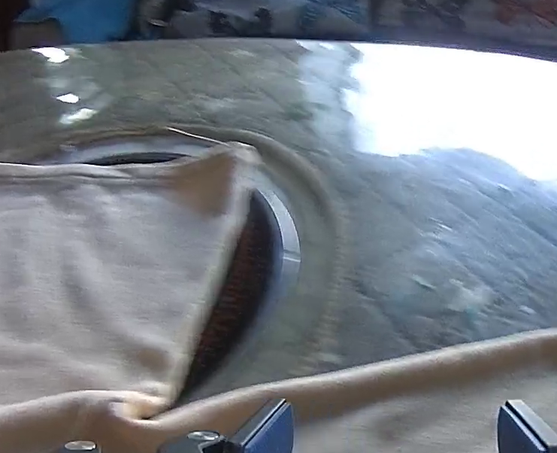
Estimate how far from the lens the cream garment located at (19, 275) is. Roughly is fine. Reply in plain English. The distance between the lens and the cream garment located at (19, 275) is 29 cm.
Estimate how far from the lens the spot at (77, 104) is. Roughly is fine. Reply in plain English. The distance between the lens and the spot at (77, 104) is 47 cm.
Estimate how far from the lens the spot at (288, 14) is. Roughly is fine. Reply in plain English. The distance between the lens and the spot at (288, 14) is 153 cm.
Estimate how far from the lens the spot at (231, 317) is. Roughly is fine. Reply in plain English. The distance between the lens and the spot at (231, 317) is 26 cm.
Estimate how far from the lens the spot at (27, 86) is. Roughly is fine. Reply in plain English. The distance between the lens and the spot at (27, 86) is 54 cm.
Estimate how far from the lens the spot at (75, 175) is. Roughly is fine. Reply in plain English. The distance between the lens and the spot at (75, 175) is 37 cm.
